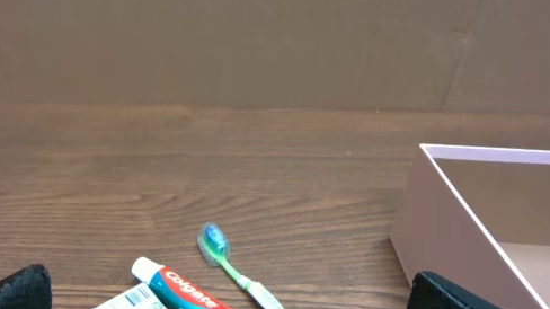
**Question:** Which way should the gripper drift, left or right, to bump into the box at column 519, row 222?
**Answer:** right

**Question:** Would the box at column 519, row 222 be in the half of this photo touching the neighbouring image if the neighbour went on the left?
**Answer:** no

